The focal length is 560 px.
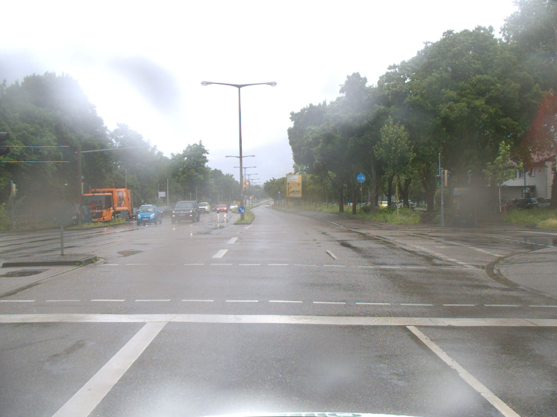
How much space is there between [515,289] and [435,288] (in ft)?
5.14

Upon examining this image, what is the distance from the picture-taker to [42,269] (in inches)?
528

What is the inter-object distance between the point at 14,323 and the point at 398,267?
359 inches

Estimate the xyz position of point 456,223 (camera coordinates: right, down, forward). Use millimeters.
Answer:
(10715, 882, 33575)

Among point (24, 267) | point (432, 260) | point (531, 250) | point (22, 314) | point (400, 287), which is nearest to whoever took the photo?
point (22, 314)

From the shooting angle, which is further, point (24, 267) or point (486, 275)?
point (24, 267)

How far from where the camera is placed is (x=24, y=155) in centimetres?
6770

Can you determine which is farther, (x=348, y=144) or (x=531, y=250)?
(x=348, y=144)

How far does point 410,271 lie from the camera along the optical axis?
43.2ft

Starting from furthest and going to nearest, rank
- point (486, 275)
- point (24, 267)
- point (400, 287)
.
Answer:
point (24, 267), point (486, 275), point (400, 287)

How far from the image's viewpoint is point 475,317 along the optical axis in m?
7.84

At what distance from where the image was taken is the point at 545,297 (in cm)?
975

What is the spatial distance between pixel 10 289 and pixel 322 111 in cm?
5707

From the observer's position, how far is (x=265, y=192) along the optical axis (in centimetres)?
4195

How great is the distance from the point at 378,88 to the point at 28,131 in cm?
4406

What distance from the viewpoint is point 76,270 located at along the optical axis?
1324 centimetres

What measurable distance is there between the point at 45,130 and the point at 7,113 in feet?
33.6

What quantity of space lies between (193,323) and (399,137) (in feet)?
114

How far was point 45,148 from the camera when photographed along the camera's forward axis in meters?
69.9

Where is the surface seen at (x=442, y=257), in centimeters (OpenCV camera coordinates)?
(473, 135, 1614)

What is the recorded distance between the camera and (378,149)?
47576 millimetres

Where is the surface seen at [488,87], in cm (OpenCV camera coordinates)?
(1610, -887, 4274)

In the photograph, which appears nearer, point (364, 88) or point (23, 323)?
point (23, 323)
